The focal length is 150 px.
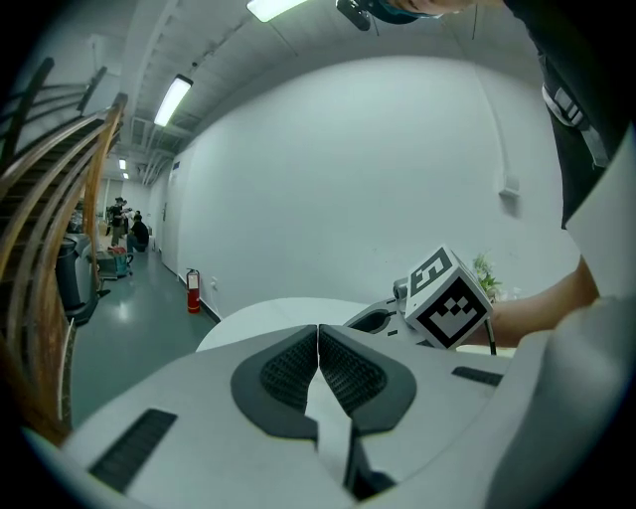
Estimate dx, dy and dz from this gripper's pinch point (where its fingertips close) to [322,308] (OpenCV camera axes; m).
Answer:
(0.010, 0.147, 0.392)

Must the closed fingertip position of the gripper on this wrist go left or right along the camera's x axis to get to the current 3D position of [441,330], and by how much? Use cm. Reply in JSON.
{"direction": "right", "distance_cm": 10.2}

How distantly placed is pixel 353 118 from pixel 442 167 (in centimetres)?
49.6

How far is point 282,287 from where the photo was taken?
843 mm

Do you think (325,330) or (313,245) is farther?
(313,245)

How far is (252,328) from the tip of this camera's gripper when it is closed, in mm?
309

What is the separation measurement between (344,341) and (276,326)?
0.34 metres

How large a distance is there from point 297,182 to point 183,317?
1.74 meters

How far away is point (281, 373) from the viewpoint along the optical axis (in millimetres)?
64

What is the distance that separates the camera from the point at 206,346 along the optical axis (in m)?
0.23

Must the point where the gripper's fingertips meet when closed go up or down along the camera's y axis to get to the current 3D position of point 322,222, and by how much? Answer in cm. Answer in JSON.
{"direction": "up", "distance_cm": 19.2}

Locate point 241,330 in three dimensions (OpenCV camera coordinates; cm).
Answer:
(-18.0, 19.1, 31.5)

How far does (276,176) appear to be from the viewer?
0.85 m

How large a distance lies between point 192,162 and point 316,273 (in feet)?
7.94

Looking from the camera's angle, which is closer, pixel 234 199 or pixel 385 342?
pixel 385 342

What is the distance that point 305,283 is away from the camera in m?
0.77

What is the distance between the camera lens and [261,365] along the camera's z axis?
54 millimetres

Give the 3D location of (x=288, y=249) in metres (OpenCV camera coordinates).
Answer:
(-0.155, -0.011, 0.813)

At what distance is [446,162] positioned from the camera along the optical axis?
1.471 ft

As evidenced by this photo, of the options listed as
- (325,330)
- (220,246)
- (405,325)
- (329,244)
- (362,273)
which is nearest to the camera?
(325,330)

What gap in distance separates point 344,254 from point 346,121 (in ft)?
2.25

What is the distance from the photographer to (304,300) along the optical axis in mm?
537

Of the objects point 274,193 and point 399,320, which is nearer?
point 399,320

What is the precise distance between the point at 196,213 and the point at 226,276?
0.95 meters

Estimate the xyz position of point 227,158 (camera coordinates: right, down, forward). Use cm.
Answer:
(-82.6, -85.0, 113.4)

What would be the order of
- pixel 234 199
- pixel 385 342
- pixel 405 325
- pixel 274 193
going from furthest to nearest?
pixel 234 199 > pixel 274 193 > pixel 405 325 > pixel 385 342

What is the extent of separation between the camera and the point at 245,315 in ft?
1.23
